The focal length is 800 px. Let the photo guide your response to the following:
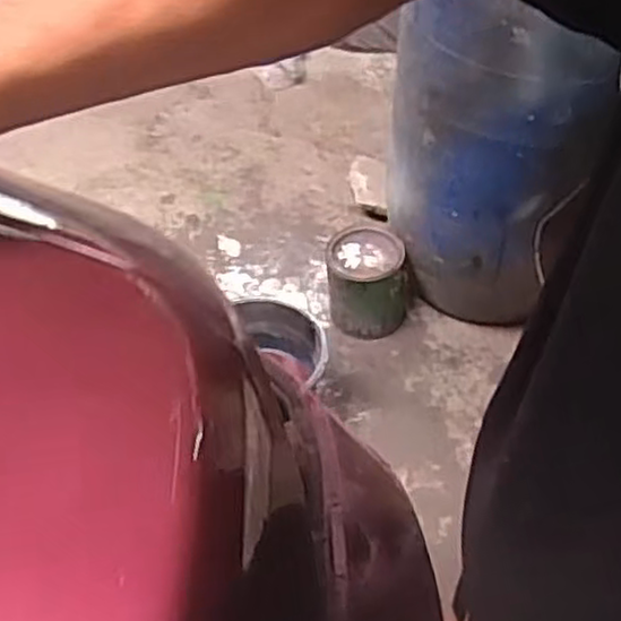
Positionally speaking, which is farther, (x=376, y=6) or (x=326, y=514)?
(x=326, y=514)

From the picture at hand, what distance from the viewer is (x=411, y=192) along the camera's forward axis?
57.65 inches

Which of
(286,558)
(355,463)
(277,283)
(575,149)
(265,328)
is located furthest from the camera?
(277,283)

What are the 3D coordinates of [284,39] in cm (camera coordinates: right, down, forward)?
(-1.2, -13.3, 39.7)

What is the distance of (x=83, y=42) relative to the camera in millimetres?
368

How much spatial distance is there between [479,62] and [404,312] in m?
0.591

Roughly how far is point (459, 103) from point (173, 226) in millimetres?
909

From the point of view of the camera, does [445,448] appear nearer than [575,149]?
No

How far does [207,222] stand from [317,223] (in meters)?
0.264

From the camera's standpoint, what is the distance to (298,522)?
63.0cm

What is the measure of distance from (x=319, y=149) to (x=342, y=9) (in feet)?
5.549

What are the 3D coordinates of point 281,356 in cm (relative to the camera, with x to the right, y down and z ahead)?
(-5.5, 8.9, 154.1)

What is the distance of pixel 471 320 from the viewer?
1.661m

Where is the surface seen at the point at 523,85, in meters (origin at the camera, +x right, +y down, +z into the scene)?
(0.313, -0.332, 1.165)

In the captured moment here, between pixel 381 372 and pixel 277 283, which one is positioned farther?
pixel 277 283

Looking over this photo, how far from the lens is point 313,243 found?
6.191 ft

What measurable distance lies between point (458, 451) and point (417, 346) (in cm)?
24.8

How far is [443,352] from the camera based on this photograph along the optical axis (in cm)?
165.2

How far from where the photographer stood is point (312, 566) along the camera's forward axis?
2.042ft

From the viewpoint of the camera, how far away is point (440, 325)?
1685 mm

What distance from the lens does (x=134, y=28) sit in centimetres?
36.7

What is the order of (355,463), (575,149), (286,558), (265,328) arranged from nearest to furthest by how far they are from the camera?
1. (286,558)
2. (355,463)
3. (575,149)
4. (265,328)

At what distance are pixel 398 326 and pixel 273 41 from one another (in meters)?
1.295
